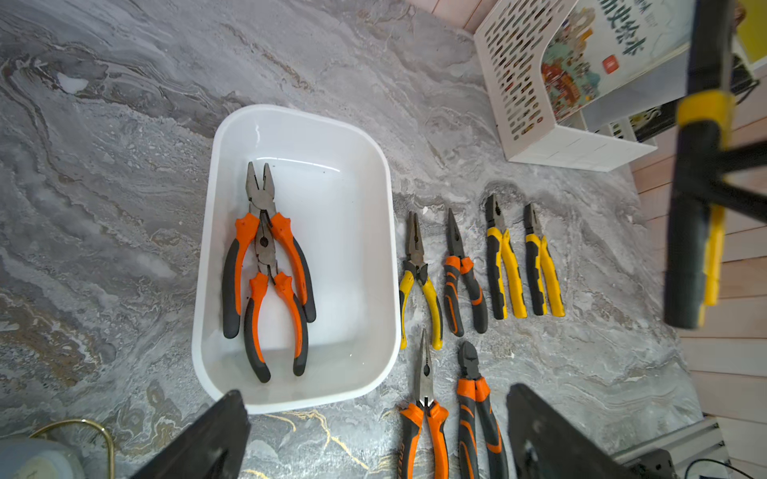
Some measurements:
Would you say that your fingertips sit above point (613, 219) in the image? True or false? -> False.
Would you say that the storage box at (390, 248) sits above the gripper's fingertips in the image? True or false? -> True.
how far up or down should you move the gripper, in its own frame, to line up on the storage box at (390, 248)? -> Down: 3.4 cm.
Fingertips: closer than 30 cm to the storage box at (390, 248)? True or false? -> True.
